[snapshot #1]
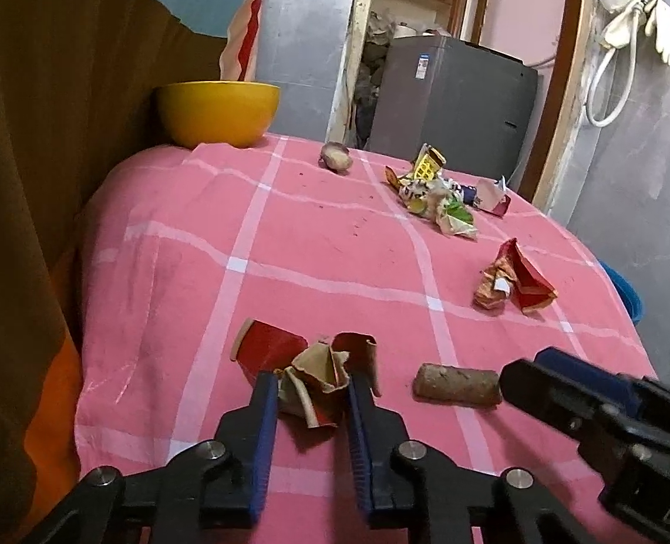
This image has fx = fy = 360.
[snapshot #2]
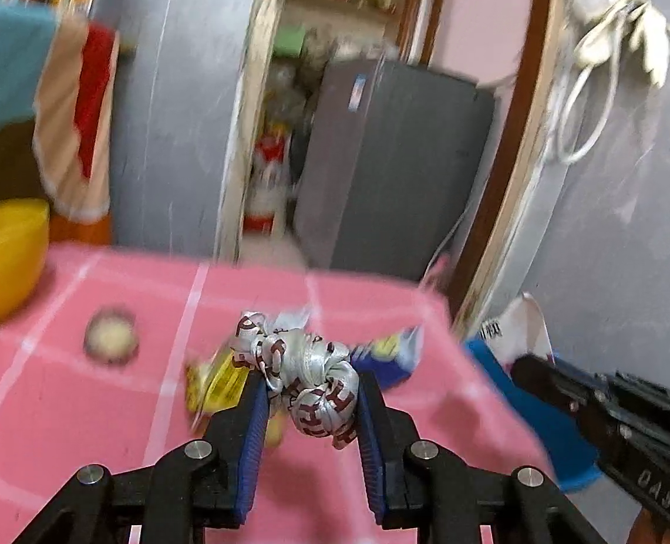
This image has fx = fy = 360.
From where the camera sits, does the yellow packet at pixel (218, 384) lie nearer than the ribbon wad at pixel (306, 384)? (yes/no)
No.

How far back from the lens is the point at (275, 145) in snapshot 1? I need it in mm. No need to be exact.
390

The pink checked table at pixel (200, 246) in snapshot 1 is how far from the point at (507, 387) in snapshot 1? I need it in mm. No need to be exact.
152

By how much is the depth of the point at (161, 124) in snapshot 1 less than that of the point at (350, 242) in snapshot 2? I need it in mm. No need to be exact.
896

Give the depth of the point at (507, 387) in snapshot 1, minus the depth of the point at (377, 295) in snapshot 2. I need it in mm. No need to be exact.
-231

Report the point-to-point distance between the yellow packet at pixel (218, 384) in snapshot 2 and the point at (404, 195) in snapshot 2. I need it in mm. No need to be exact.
1102

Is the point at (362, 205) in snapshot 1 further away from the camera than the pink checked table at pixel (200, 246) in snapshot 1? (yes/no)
Yes.

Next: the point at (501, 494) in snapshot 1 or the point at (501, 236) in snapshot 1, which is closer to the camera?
point at (501, 494) in snapshot 1

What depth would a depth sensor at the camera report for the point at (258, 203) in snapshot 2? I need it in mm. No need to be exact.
1584

